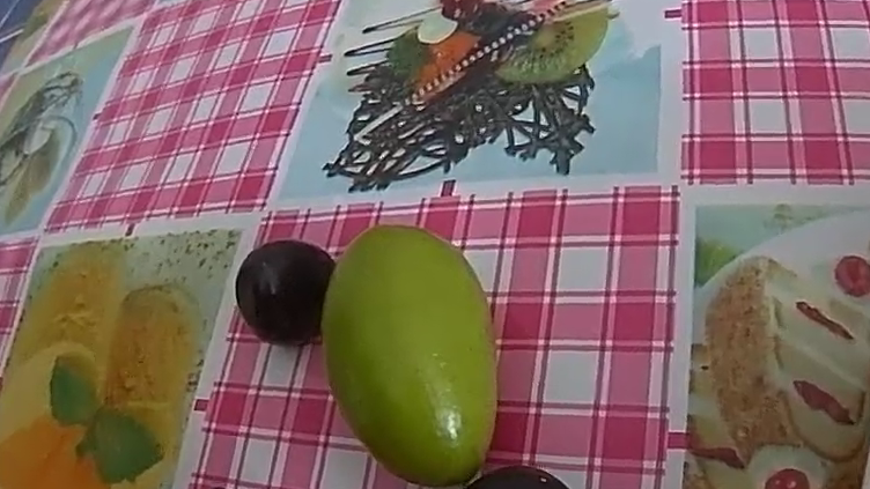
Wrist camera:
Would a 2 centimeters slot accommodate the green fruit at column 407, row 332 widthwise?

No.

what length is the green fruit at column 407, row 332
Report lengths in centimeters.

5.3

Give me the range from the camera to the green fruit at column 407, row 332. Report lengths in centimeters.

13.7

